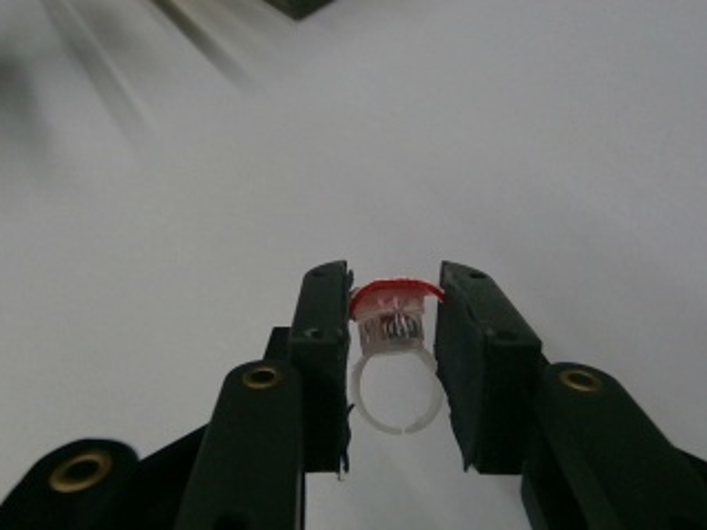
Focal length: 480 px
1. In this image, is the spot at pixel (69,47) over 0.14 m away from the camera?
yes
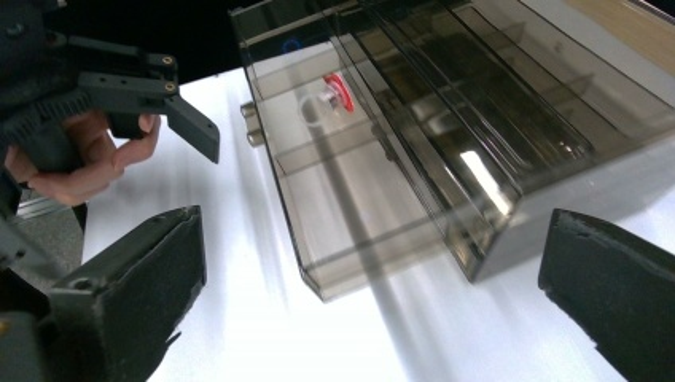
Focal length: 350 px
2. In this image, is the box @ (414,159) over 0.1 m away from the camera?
yes
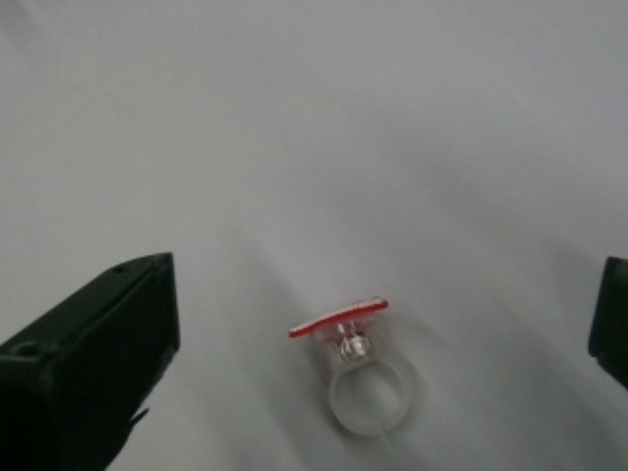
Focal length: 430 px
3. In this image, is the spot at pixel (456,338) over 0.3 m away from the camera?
no
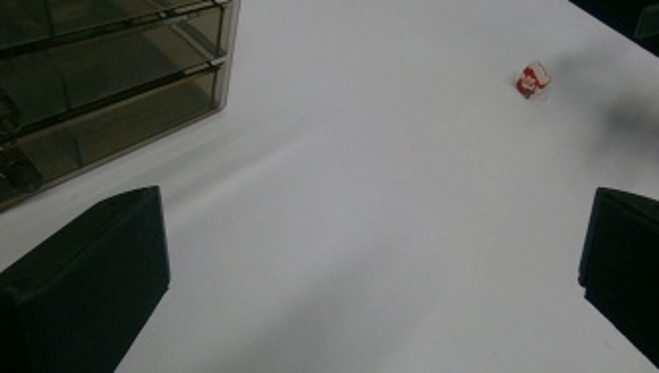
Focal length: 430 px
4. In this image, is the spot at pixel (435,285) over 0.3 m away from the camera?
no
